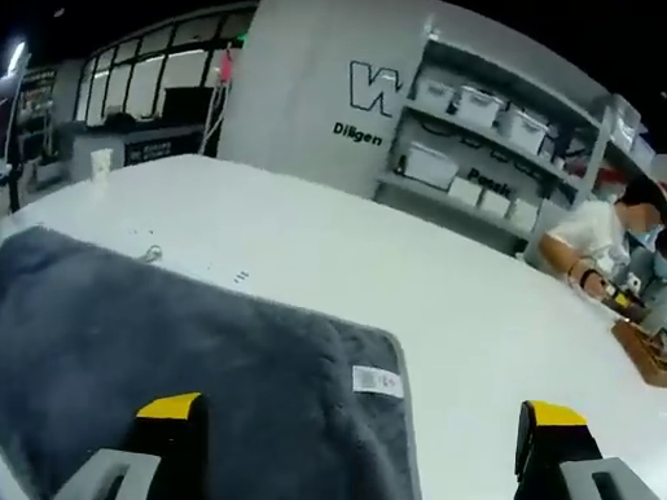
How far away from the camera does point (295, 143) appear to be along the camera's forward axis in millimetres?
2495

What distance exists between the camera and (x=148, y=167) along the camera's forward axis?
2.360ft

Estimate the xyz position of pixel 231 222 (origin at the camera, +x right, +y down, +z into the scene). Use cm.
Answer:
(-19.2, -5.5, 48.8)

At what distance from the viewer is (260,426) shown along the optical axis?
0.569 feet

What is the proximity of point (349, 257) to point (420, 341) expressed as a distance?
204mm

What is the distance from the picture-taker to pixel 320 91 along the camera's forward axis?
2.27 metres

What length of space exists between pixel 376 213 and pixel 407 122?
6.105 ft

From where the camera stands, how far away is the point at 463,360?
293mm

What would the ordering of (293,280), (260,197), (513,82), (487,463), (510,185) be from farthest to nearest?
(510,185)
(513,82)
(260,197)
(293,280)
(487,463)

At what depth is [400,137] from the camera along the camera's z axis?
2.28 metres

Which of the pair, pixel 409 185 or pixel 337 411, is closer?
pixel 337 411

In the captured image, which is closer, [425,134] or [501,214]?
[501,214]

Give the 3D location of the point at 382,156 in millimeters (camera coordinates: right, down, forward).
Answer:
(436, -868, 2386)

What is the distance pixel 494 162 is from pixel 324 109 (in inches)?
64.30

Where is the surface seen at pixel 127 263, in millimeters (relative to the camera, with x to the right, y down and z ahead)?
(-285, 10, 300)

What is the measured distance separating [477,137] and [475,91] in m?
0.74

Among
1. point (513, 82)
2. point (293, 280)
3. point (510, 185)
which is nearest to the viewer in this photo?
point (293, 280)

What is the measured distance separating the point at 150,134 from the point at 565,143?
3741mm

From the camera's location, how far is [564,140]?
1.78 metres

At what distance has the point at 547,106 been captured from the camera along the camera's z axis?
1.56 m

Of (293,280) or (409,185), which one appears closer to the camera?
(293,280)

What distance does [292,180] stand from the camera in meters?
0.86

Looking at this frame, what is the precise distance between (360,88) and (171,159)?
6.446 feet
